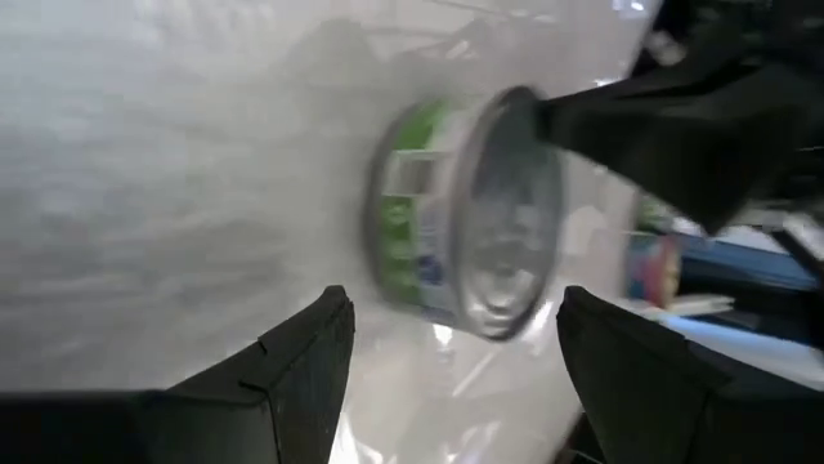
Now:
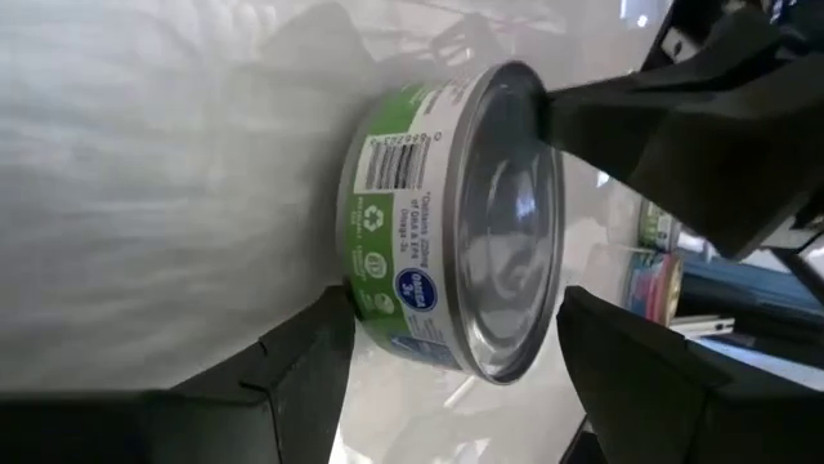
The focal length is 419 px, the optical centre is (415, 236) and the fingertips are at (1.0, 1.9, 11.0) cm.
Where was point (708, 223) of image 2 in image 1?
[692, 211]
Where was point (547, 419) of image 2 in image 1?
[551, 398]
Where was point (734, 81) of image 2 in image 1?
[711, 86]
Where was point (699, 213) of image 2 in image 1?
[684, 203]
